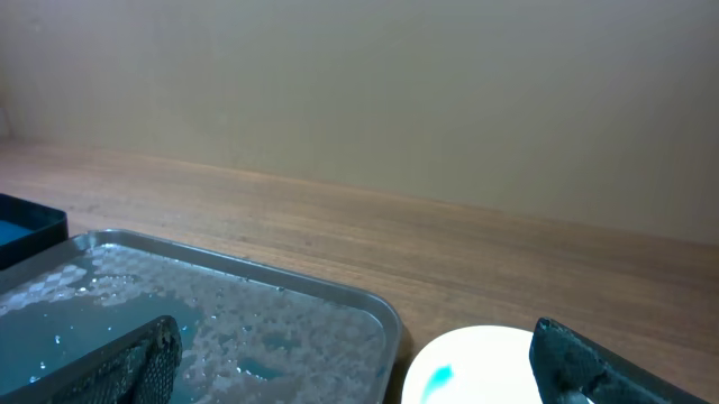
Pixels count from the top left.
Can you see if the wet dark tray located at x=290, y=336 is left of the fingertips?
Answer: Yep.
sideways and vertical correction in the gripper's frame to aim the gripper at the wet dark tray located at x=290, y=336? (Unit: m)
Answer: Left 0.061 meters, down 0.177 meters.
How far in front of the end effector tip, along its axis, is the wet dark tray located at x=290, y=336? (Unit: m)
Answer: 0.176 meters.
